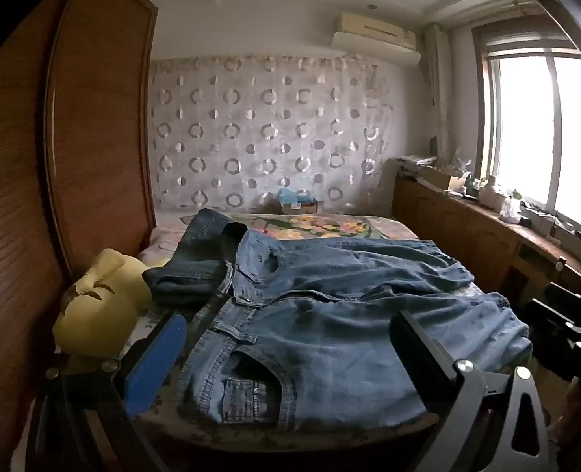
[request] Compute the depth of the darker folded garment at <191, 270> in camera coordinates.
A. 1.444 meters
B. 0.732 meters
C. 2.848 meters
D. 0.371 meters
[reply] D
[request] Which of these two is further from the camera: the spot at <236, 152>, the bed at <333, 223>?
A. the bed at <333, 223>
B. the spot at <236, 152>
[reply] B
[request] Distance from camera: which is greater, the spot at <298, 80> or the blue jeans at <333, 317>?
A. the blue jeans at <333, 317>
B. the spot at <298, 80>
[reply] B
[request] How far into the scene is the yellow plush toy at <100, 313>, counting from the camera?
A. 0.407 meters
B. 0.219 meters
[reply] A
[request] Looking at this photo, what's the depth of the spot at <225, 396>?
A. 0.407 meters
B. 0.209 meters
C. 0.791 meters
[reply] B
